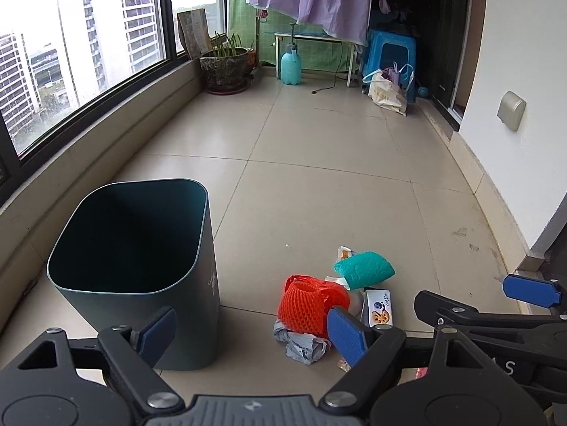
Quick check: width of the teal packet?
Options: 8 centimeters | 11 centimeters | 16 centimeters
8 centimeters

